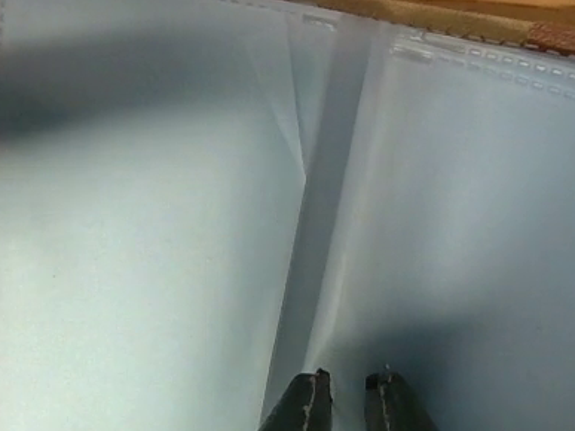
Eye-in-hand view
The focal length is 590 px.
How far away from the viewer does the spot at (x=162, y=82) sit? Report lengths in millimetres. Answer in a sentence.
From where the picture was taken, the spot at (x=162, y=82) is about 101 millimetres away.
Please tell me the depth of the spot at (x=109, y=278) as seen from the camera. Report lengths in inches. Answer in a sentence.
Measured from the camera, the spot at (x=109, y=278) is 4.5 inches away.
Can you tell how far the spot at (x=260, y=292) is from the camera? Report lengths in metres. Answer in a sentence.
The distance from the camera to the spot at (x=260, y=292) is 0.099 metres.
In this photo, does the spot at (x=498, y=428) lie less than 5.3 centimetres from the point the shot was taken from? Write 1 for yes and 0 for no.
0
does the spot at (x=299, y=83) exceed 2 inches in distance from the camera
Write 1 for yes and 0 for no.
1
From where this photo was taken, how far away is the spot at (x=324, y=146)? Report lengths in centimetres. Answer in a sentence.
Along the camera's viewing axis, the spot at (x=324, y=146) is 8.9 centimetres out.
